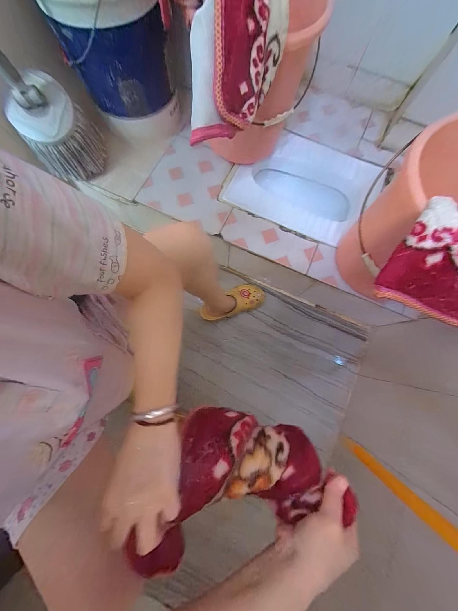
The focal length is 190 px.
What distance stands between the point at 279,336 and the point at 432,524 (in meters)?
0.539

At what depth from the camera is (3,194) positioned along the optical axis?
0.410ft

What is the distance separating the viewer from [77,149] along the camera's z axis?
0.548 meters

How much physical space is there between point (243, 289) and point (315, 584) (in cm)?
63.6

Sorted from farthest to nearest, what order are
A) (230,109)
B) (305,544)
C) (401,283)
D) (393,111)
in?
(393,111) → (230,109) → (401,283) → (305,544)

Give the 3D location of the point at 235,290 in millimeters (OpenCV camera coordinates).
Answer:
(23, -56, 725)

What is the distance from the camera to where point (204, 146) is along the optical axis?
2.127 feet

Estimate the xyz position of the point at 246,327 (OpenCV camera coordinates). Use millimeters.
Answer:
(69, 87, 758)

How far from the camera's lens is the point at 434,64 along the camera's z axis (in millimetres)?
509

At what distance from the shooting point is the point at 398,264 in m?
0.301

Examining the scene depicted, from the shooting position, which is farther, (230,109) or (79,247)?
(230,109)

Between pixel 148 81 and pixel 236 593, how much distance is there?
0.977 metres

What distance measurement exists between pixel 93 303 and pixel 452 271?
575mm

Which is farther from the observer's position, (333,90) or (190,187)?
(333,90)

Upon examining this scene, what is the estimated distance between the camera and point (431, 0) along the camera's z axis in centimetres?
57.7

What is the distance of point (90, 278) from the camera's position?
0.192m

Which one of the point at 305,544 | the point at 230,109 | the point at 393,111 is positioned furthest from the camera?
the point at 393,111

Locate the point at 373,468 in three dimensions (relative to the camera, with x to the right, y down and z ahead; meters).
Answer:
(0.247, 0.278, 0.331)

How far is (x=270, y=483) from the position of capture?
0.246 meters

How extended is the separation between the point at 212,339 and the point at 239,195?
536 mm

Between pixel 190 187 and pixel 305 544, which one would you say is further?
pixel 190 187

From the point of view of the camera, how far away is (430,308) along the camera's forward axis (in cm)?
31.7

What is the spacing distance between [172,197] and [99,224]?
55.1cm
